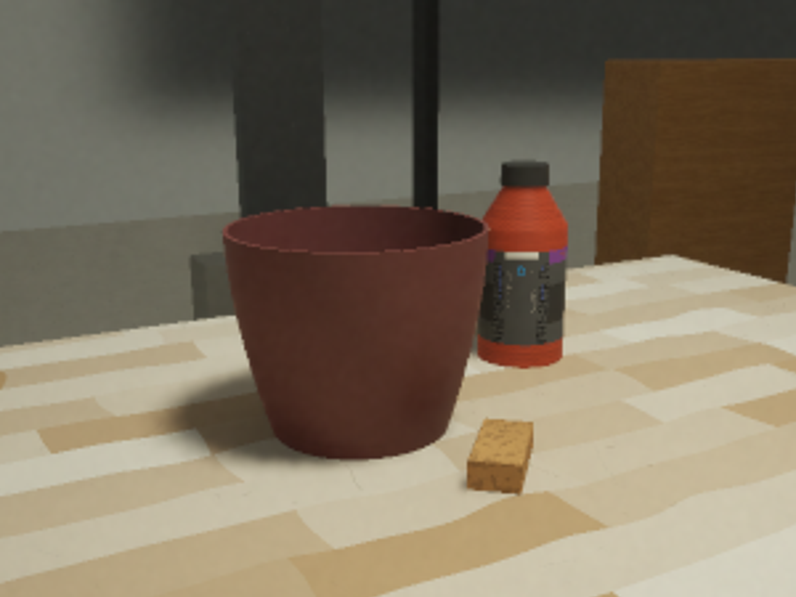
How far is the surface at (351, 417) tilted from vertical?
approximately 15°

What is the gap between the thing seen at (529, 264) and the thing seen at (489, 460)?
approximately 12 cm

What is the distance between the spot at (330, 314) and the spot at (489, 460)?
approximately 10 cm

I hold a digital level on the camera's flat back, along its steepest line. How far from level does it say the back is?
approximately 75°

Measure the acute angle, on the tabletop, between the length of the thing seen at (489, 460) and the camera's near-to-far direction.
approximately 14°

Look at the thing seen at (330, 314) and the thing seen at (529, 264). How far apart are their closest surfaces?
approximately 6 cm

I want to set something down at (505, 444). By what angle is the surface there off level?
approximately 0°

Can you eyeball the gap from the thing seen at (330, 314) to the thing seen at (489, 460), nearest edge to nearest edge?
approximately 2 cm

